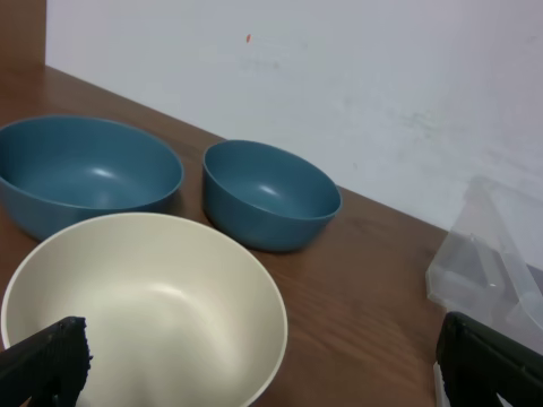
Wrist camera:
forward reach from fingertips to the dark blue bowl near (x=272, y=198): 37.5 cm
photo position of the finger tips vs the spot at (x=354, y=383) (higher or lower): higher
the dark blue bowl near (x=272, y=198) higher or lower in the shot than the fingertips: higher
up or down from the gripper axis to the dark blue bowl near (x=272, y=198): down
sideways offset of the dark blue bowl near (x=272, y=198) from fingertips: 2.1 cm right
